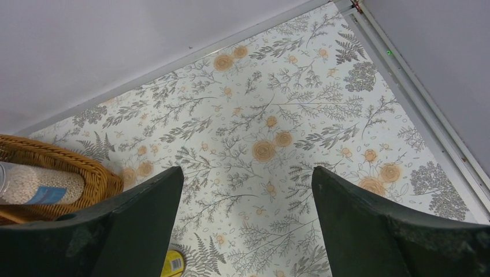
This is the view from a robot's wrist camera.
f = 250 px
[request] How far forward, along the gripper's axis, is the white-filled jar near (33, 184) from the tips of the jaws in cm?
[reply] Around 10.6 cm forward.
[request] Is the separation between the rough woven wicker tray near (97, 175) and the tool tip below 90 cm?
[reply] Yes
[request] How far across, left or right, is the white-filled jar near (33, 184) from the jaws in cm?
[reply] Estimate: 32.2 cm left.
